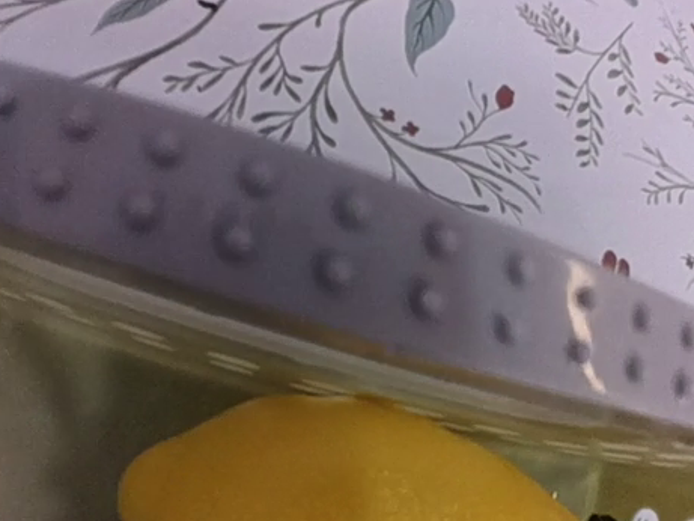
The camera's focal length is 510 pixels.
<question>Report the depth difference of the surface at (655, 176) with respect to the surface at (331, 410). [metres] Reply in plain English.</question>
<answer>0.085 metres farther.</answer>
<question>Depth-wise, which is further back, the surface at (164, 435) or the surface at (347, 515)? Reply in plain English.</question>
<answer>The surface at (164, 435), it's more distant.</answer>
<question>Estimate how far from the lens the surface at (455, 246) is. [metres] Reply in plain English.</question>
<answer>Roughly 0.034 metres.</answer>
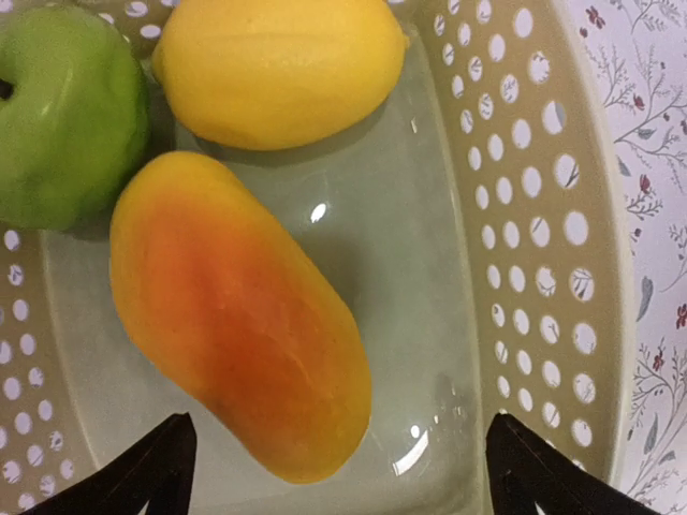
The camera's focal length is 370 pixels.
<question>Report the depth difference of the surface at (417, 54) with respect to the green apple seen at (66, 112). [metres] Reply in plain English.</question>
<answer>0.064 metres farther.</answer>
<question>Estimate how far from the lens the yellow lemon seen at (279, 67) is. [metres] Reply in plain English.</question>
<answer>Roughly 0.092 metres.</answer>
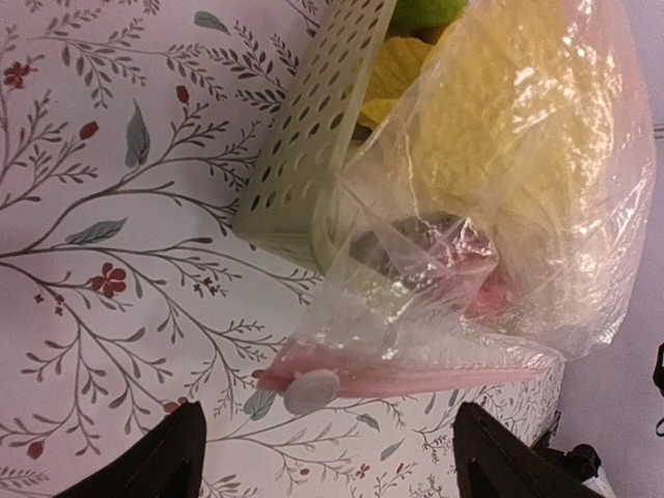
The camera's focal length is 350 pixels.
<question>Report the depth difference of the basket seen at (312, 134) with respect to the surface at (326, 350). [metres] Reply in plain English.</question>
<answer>0.052 metres farther.</answer>
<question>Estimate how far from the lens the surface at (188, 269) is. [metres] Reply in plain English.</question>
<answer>Roughly 0.163 metres.</answer>
